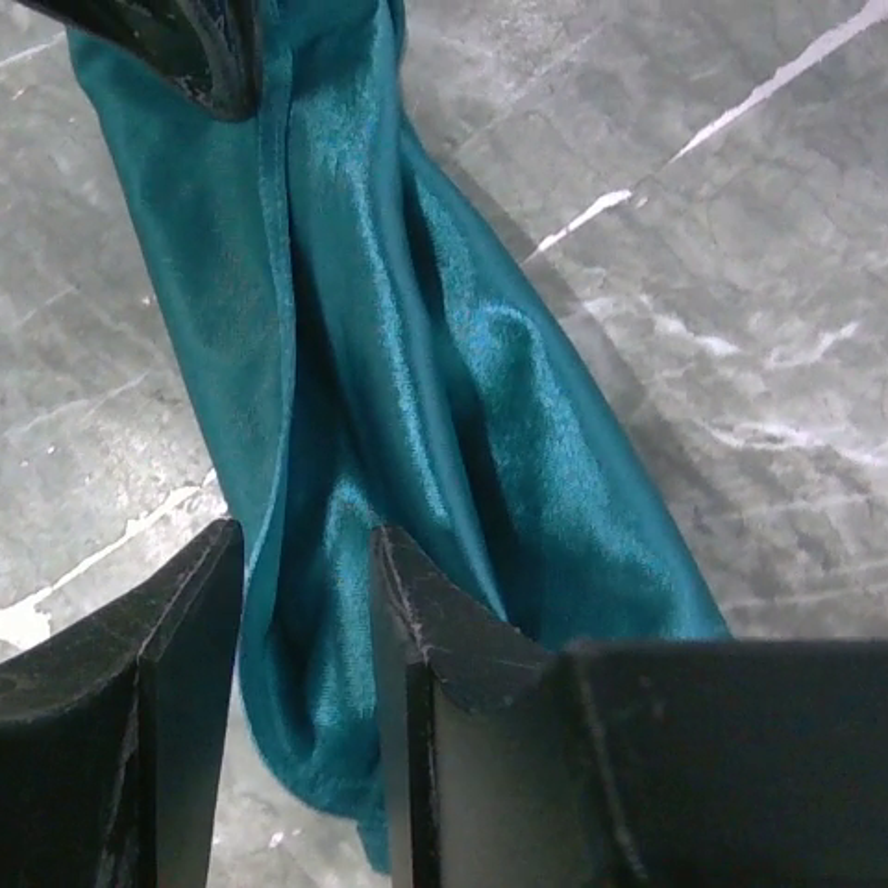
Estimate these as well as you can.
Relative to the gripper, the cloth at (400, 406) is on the right.
